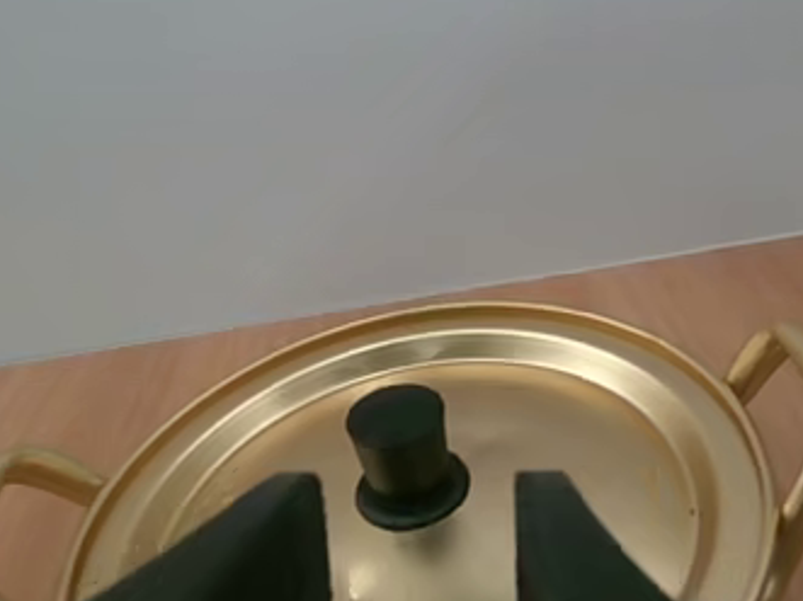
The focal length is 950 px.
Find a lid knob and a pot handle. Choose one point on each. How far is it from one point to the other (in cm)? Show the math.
Lid knob: at (416, 481), depth ≈ 21.2 cm
Pot handle: at (44, 468), depth ≈ 23.8 cm
Difference in the image plane ≈ 9.7 cm
Depth difference = 23.8 - 21.2 = 2.6 cm
Straight-line distance = √(difference in the image plane² + depth difference²) = √(9.7² + 2.6²) = 10.0 cm
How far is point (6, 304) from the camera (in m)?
0.432
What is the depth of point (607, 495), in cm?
22.5
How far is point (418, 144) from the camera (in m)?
0.413
